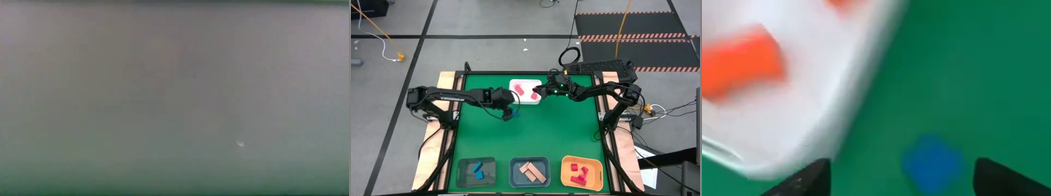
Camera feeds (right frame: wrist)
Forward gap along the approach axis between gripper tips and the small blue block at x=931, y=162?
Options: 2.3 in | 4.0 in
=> 4.0 in
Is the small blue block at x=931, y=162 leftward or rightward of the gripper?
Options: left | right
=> right
